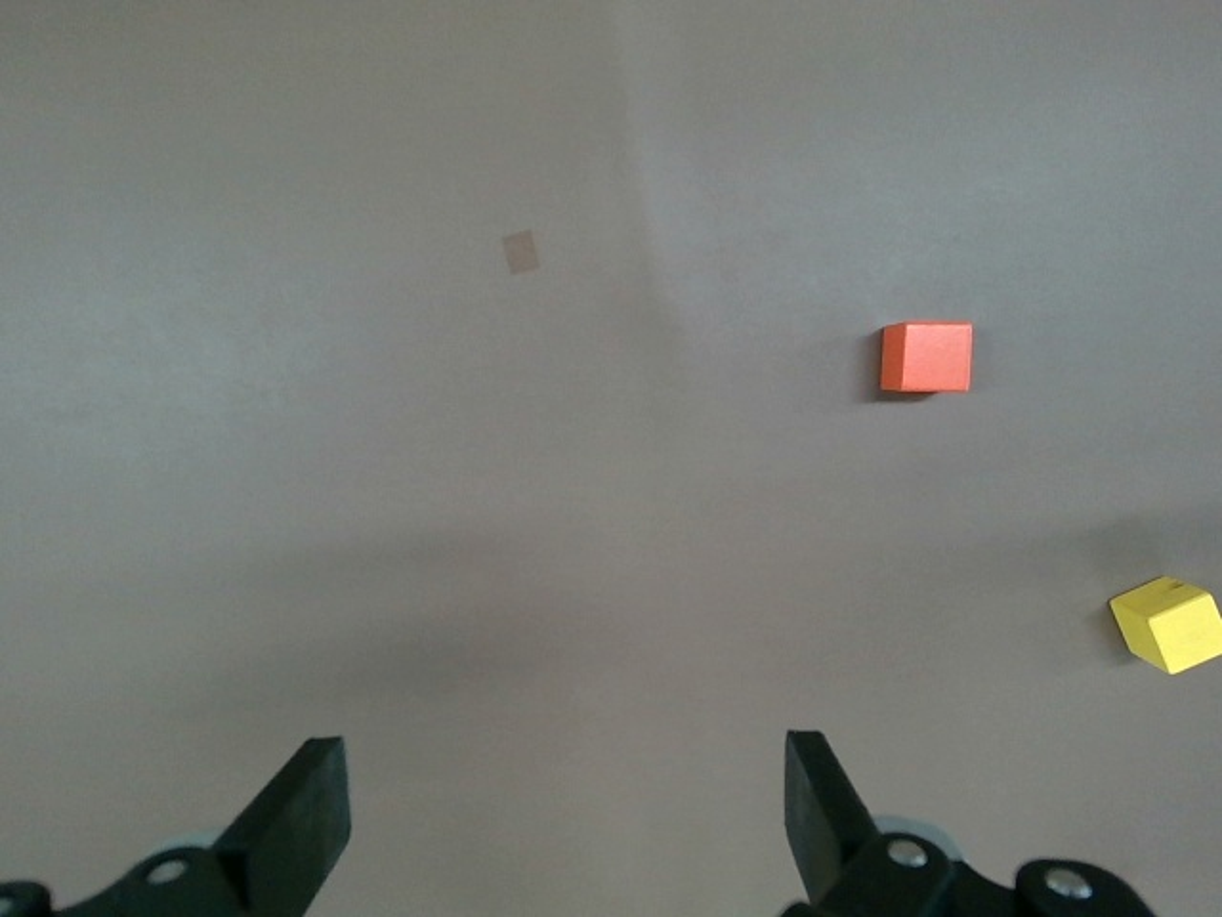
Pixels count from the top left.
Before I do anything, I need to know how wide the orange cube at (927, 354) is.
approx. 0.060 meters
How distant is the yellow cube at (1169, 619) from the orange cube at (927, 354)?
approx. 0.269 meters
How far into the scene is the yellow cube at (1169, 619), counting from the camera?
approx. 0.539 meters
